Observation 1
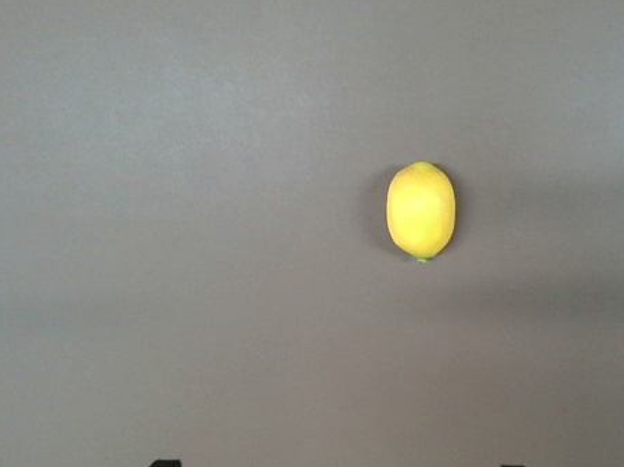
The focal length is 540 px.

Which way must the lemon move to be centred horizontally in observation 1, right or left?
left
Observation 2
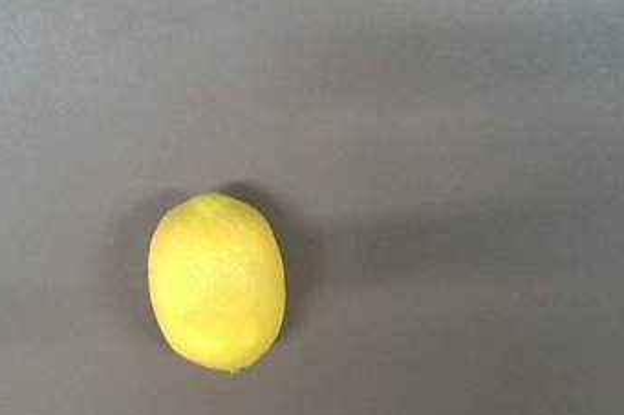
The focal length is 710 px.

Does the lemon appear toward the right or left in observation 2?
left
